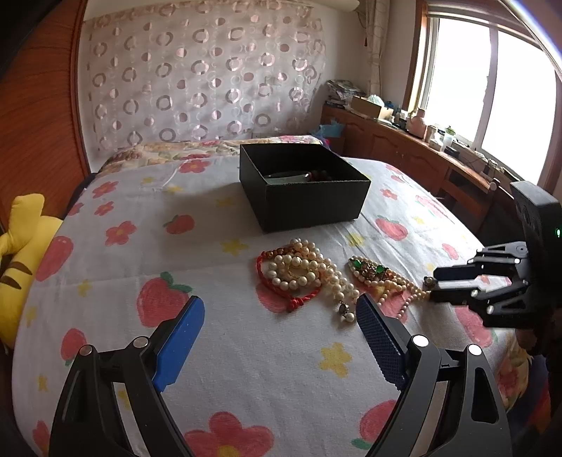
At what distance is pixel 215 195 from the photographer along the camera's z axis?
0.273 metres

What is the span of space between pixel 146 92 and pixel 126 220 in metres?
1.912

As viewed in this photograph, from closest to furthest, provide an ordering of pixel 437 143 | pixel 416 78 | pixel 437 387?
pixel 437 387 → pixel 437 143 → pixel 416 78

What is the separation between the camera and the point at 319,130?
5.560 feet

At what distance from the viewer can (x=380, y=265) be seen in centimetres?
19.7

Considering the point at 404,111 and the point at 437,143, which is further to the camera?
the point at 404,111

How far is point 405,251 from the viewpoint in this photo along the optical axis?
0.753 feet

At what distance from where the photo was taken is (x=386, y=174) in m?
0.417

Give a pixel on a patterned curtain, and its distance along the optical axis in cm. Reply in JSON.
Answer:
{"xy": [200, 77], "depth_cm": 140.4}

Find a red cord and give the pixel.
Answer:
(299, 299)

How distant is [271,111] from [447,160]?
1608 millimetres

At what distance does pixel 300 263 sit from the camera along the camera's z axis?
0.601ft

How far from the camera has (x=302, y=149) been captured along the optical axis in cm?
30.4

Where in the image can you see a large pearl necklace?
(313, 272)

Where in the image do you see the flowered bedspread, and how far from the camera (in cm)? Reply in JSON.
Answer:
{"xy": [211, 253], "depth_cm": 19.7}

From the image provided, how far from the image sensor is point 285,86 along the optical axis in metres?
1.698

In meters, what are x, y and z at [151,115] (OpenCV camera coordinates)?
(-1.155, -1.108, 1.445)

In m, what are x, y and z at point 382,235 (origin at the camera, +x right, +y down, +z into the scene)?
(0.126, -0.005, 0.248)

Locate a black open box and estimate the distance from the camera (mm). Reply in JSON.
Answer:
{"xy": [305, 188], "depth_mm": 204}

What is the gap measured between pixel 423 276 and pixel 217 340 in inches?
8.51

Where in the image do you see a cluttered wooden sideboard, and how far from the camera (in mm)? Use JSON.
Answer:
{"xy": [415, 141], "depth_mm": 1151}

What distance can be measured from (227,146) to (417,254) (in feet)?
3.973

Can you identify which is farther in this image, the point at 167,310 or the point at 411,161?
the point at 411,161
